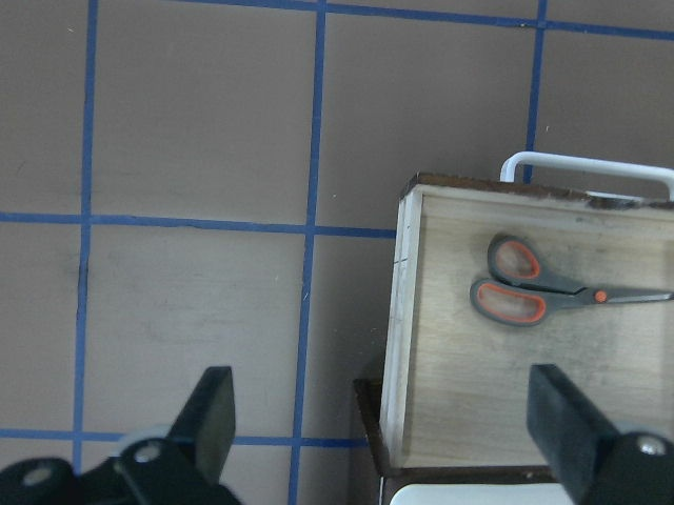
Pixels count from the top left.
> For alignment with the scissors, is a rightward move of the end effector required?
Yes
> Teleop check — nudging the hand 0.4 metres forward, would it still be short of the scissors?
No
